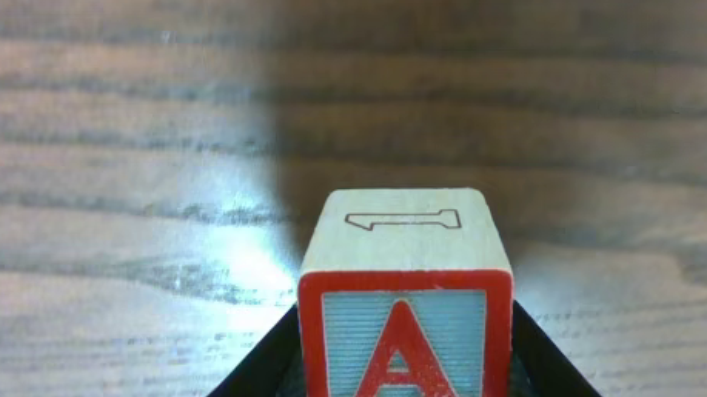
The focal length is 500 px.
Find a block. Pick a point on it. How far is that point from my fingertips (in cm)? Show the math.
Where the fingertips would meet: at (397, 325), depth: about 9.5 cm
Block: at (404, 293), depth: about 6.7 cm
Forward = object depth - fingertip depth = 6.7 - 9.5 = -2.8 cm
Right of the fingertips: about 0.1 cm
Down from the fingertips: about -1.4 cm
Straight-line distance = sqrt(forward^2 + right^2 + down^2) = sqrt((-2.8)^2 + 0.1^2 + (-1.4)^2) = 3.1 cm
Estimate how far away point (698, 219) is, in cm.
9.7
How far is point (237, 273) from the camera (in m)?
0.101
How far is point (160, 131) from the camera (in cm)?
9.3
